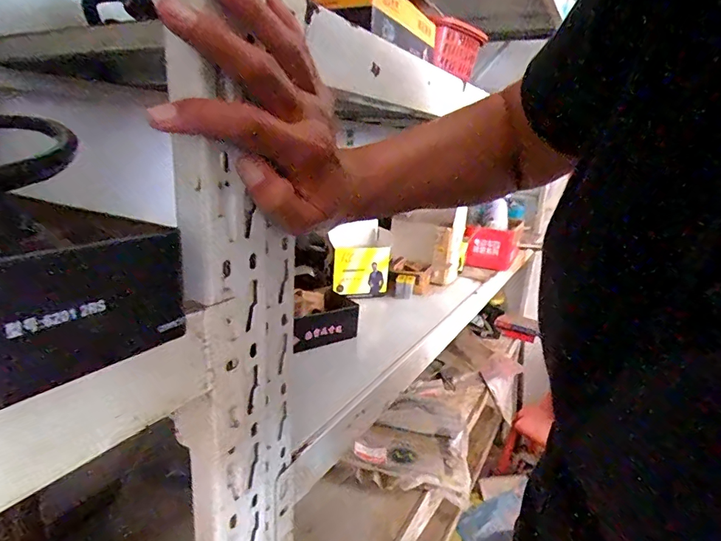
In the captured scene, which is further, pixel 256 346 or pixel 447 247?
pixel 447 247

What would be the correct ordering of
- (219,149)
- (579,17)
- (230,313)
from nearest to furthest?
(219,149) → (230,313) → (579,17)

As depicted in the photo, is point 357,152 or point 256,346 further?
point 357,152

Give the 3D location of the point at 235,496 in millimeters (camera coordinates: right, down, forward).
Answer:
(-85, 155, 301)

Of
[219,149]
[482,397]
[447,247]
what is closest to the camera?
[219,149]

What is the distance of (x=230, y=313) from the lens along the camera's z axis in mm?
259

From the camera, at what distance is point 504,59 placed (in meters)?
1.574

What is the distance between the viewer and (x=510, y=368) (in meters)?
1.393

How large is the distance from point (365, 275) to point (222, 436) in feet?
1.849

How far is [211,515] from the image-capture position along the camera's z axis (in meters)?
0.287

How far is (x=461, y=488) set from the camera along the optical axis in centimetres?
87.7

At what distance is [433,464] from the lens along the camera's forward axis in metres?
0.878

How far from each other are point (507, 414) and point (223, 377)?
126.0cm

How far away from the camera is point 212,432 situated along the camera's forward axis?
266mm

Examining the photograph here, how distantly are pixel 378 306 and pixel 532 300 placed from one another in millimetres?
980

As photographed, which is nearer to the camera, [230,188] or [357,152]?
[230,188]

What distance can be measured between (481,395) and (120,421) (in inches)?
45.24

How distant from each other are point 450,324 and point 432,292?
0.162 m

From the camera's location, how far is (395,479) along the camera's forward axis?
0.836 metres

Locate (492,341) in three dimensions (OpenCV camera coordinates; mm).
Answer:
(450, 242, 1505)

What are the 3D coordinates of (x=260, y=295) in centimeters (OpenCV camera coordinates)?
(-6.5, 1.6, 28.7)

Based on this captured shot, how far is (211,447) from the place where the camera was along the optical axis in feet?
0.879

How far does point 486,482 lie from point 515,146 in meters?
1.361
